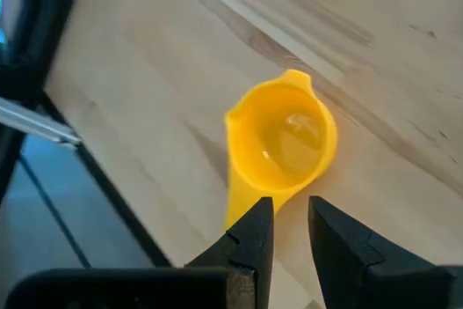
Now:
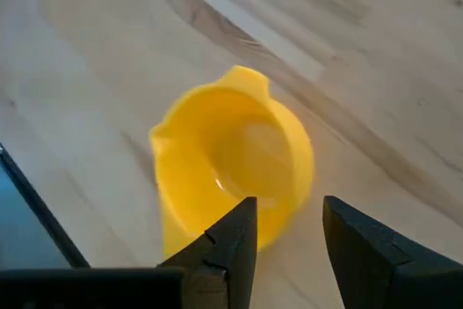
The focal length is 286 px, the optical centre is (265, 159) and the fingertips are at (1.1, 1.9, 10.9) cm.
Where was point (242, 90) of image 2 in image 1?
[293, 84]
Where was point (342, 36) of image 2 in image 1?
[357, 54]
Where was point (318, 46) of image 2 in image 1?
[341, 61]
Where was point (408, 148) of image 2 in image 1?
[402, 128]
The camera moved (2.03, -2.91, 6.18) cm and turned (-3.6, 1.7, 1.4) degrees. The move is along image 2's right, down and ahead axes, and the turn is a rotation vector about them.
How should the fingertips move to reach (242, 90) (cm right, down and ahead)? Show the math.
Match in image 1: (293, 84)
Lens distortion: small
Without the rotation = (293, 84) rotated by (3.6, -1.7, -1.4) degrees = (283, 64)
Parallax in x = 283 - 242 = 41 px
Pixels from centre = 283 - 265 = 18 px
Depth = (focal length * move right - pixels from centre * move ahead) / parallax = (286 * 2.03 - 18 * 6.18) / 41 = (580.58 - 111.24) / 41 = 469.34 / 41 = 11.4 cm
Right of the camera = (x - centre x) * depth / focal length = (242 - 265) * 11.4 / 286 = -0.9 cm
Down from the camera = (y - centre y) * depth / focal length = (90 - 159) * 11.4 / 286 = -2.8 cm
Offset = (right, down, depth) - fingertips = (-0.9, -2.8, 11.4) - (1.1, 1.9, 10.9) = (-2.0, -4.7, 0.5) cm
Between the fingers? no
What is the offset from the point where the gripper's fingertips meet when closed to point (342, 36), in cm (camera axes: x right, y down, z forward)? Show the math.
Match in image 1: (357, 54)
Lens distortion: small
Without the rotation = (357, 54) rotated by (3.6, -1.7, -1.4) degrees = (347, 32)
Parallax in x = 347 - 342 = 5 px, too small to triangulate
Depth by eye: about 12.9 cm
Right of the camera = (x - centre x) * depth / focal length = (342 - 265) * 12.9 / 286 = 3.5 cm
Down from the camera = (y - centre y) * depth / focal length = (36 - 159) * 12.9 / 286 = -5.5 cm
Offset = (right, down, depth) - fingertips = (3.5, -5.5, 12.9) - (1.1, 1.9, 10.9) = (2.4, -7.4, 2.0) cm
Between the fingers? no
